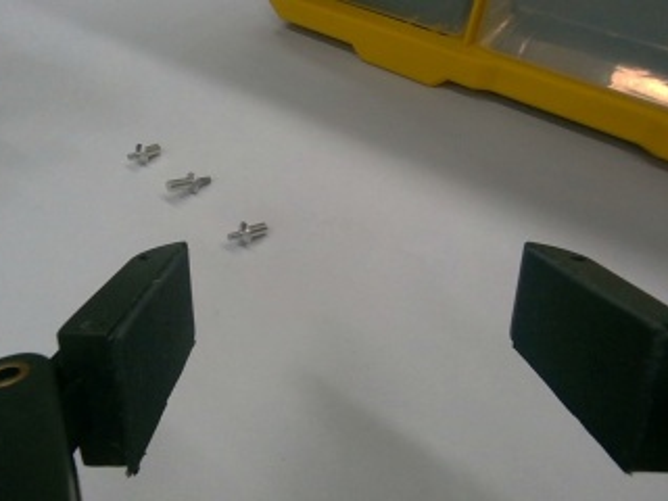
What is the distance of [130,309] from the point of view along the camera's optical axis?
0.234 feet

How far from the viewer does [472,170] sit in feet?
0.730

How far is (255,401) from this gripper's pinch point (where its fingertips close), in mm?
58

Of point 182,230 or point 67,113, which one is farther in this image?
point 67,113

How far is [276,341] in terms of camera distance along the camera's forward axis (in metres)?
0.158

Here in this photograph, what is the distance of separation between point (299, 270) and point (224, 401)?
0.190 ft

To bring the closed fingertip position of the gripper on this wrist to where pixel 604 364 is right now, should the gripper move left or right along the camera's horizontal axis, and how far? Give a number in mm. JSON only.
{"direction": "right", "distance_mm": 43}

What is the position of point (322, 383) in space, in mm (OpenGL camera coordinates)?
(-4, -44, -149)

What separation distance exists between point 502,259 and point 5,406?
0.565 ft

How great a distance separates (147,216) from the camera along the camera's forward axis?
7.54 inches

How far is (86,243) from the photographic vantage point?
18.0 cm

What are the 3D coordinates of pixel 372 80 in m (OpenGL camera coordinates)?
(0.023, 0.101, -0.270)

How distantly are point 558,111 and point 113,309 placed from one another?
24.0 centimetres

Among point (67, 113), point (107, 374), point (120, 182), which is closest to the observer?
point (107, 374)

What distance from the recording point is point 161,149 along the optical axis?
0.721ft

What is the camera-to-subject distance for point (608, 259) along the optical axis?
190 mm

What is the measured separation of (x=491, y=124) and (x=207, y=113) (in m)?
0.153

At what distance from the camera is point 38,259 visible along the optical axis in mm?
173

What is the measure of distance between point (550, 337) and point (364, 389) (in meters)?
0.071

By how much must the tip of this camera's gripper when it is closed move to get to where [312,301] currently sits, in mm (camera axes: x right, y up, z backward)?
(-11, -11, -56)

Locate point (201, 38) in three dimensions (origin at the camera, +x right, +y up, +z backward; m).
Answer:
(-0.087, 0.140, -0.293)

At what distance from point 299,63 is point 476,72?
105 mm

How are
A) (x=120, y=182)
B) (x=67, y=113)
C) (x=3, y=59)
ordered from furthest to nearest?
1. (x=3, y=59)
2. (x=67, y=113)
3. (x=120, y=182)

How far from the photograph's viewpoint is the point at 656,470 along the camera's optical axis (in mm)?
74

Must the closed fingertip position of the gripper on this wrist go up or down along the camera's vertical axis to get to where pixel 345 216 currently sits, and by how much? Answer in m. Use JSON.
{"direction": "up", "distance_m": 0.023}

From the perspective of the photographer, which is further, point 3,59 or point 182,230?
point 3,59

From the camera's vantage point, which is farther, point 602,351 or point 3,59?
point 3,59
